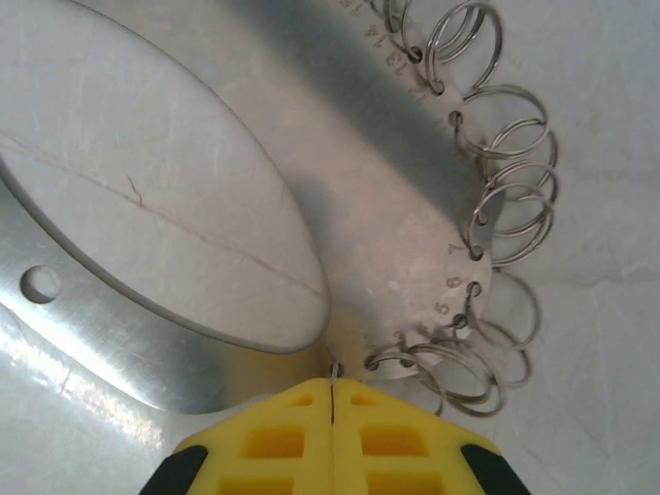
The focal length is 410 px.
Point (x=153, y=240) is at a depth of 100 millimeters.
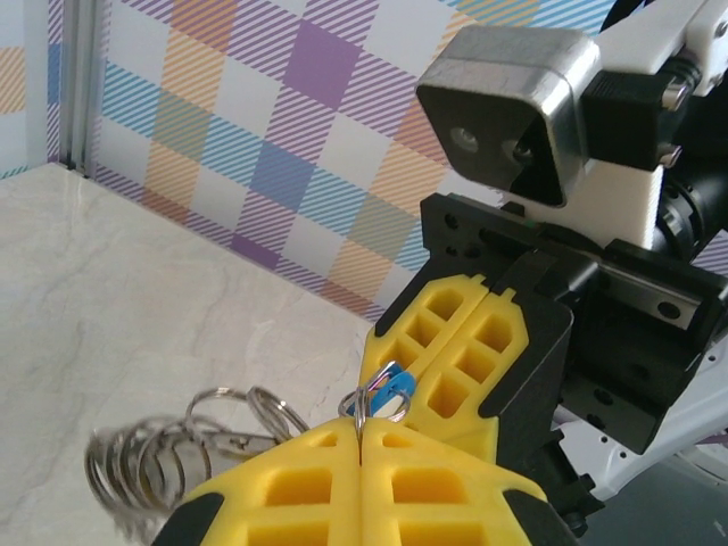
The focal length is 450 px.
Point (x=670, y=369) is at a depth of 132 millimeters.
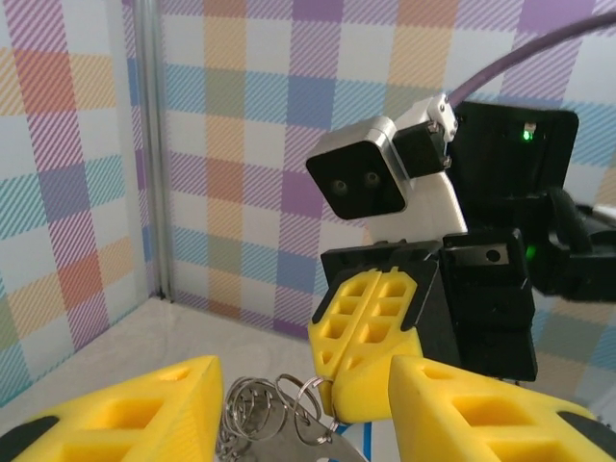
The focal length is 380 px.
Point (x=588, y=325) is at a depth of 657 millimeters.
